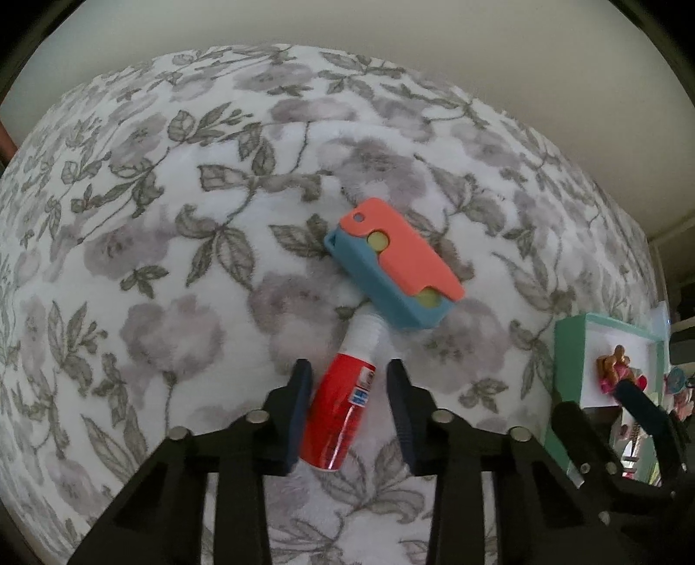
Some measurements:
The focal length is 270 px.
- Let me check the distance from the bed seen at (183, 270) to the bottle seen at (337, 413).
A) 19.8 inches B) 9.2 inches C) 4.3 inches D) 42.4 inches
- C
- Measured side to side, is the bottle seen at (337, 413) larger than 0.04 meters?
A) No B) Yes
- A
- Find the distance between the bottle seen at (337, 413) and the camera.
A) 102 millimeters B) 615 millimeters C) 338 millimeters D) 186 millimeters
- A
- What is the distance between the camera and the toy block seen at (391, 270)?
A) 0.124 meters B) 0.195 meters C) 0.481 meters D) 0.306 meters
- A
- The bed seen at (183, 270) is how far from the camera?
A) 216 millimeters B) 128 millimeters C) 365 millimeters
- B
